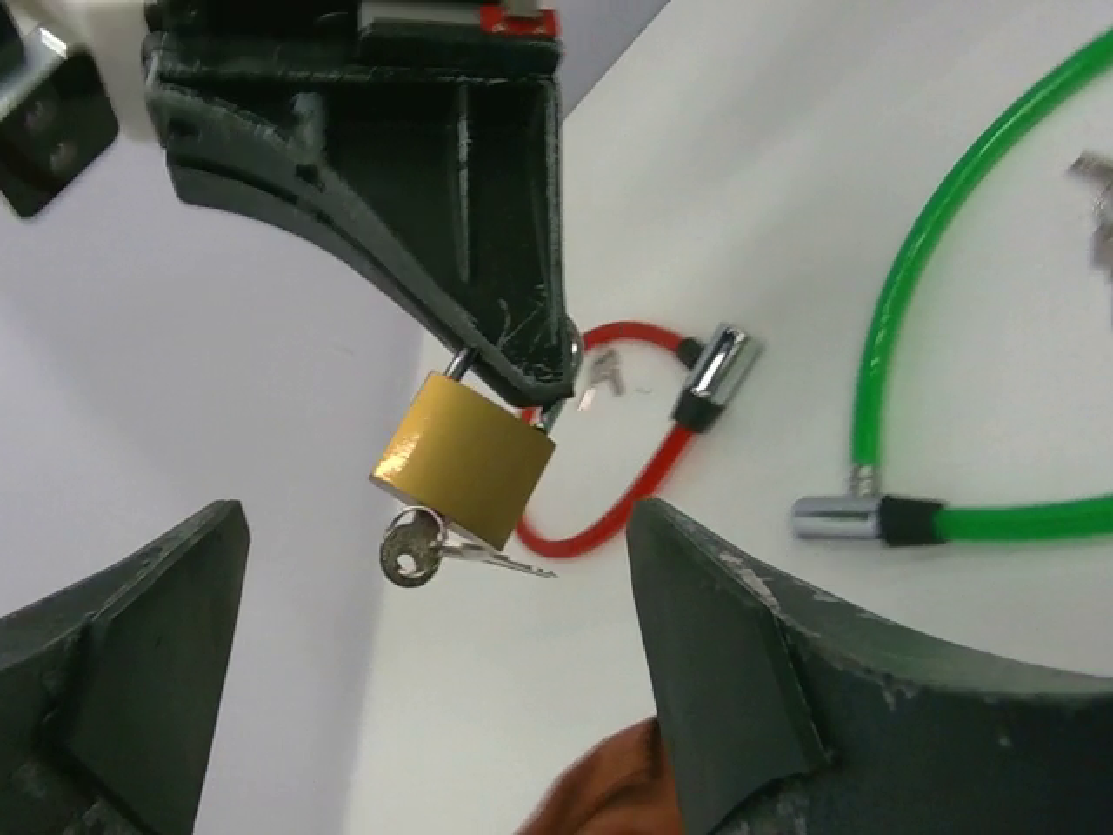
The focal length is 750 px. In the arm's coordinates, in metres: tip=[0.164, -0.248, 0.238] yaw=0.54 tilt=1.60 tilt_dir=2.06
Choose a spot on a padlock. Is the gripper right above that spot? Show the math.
Padlock: at (461, 465)
Spot straight below the gripper: (1100, 710)
Gap right in the picture ≈ -0.011 m
Gap up in the picture ≈ 0.025 m
Picture right, in the arm's axes = (cos(yaw), sin(yaw)) = (cos(0.54), sin(0.54)) = (0.858, 0.514)
Picture up, in the arm's axes = (-sin(yaw), cos(yaw)) = (-0.514, 0.858)
Move = gap right × picture right + gap up × picture up = -0.011 × (0.858, 0.514) + 0.025 × (-0.514, 0.858) = (-0.022, 0.016) m
New position = tip + move = (0.164, -0.248) + (-0.022, 0.016) = (0.142, -0.232) m
Length of the move = √((-0.022)² + 0.016²) = 0.027 m
Lined up (within 0.02 m)? 0.027 ≥ 0.02, so no
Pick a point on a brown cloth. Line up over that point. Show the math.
Brown cloth: at (609, 799)
Spot straight below the gripper: (1100, 710)
Gap right in the picture ≈ -0.220 m
Gap up in the picture ≈ 0.029 m (measured in the arm's xy plane; from this camera angle, the point appears below the landing spot)
Picture right, in the arm's axes = (cos(yaw), sin(yaw)) = (cos(0.54), sin(0.54)) = (0.858, 0.514)
Picture up, in the arm's axes = (-sin(yaw), cos(yaw)) = (-0.514, 0.858)
Move = gap right × picture right + gap up × picture up = -0.220 × (0.858, 0.514) + 0.029 × (-0.514, 0.858) = (-0.204, -0.088) m
New position = tip + move = (0.164, -0.248) + (-0.204, -0.088) = (-0.040, -0.336) m
Length of the move = √((-0.204)² + (-0.088)²) = 0.222 m
Lined up to begin with (within 0.02 m)? 0.222 ≥ 0.02, so no
